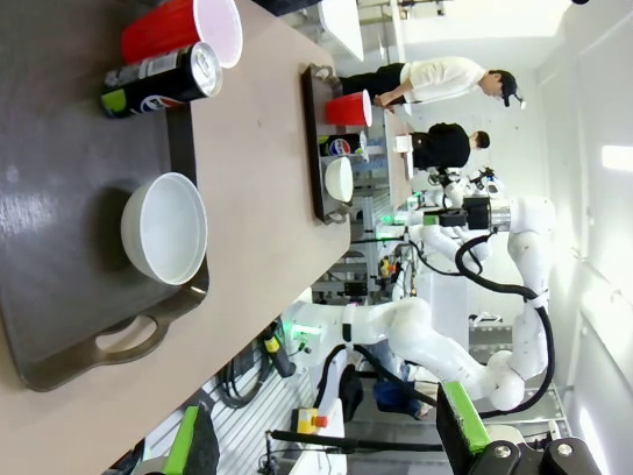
- Which object, point (108, 299) or point (587, 197), has more distance to the camera? Answer in JSON.
- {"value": "point (587, 197)"}
- Pick the nearer of point (272, 93) and point (520, 114). Answer in JSON.
- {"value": "point (272, 93)"}
- Tell me if point (573, 148) is nearer to the camera than 1000 centimeters. Answer in JSON.
- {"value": true}
- how far point (108, 299) from point (520, 114)
Use cm. Roughly is fine. Answer in JSON.
- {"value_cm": 562}
